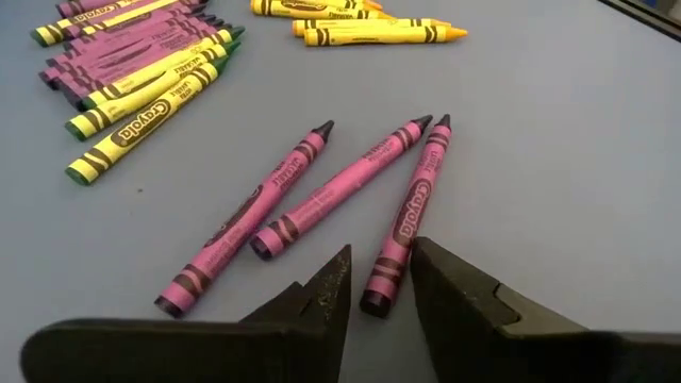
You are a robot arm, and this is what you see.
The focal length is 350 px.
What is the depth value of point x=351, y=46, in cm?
19.3

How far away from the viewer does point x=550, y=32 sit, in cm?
21.0

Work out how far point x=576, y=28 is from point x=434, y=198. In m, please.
0.178

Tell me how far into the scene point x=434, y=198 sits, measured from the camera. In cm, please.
12.9

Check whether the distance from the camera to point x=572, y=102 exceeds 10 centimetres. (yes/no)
yes

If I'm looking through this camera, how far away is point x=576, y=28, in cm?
21.5

